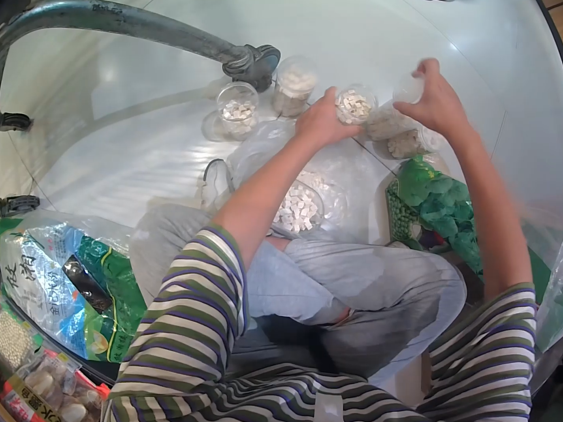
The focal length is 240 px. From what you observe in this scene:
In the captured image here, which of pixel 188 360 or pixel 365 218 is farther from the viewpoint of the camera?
pixel 365 218

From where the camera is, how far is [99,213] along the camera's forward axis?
53.6 cm

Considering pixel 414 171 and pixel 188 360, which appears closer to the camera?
pixel 188 360

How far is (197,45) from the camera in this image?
272 mm

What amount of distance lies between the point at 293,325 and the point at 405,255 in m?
0.283

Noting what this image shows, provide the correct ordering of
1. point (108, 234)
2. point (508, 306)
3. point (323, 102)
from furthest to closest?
point (108, 234) > point (323, 102) > point (508, 306)

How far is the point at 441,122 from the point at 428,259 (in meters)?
0.246

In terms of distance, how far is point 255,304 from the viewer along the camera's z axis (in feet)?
1.205

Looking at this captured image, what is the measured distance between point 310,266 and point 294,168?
0.631 feet

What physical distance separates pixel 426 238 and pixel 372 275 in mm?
169

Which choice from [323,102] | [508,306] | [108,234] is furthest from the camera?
[108,234]

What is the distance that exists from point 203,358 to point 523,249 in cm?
38.0

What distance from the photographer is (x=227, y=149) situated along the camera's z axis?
20.40 inches

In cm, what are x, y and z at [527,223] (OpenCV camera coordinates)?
(41.4, 1.5, 25.0)

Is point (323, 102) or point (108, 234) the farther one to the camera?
point (108, 234)

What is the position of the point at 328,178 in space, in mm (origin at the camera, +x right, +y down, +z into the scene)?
(102, -73, 523)

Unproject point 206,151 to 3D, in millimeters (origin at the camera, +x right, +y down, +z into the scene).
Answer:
(-170, -132, 514)

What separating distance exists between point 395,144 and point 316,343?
1.580 ft

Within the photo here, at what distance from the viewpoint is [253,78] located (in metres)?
0.427

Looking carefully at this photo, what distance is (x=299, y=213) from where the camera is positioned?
480mm

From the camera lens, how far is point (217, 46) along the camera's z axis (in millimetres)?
295

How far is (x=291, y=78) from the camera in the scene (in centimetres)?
40.3

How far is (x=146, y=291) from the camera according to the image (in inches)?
12.25
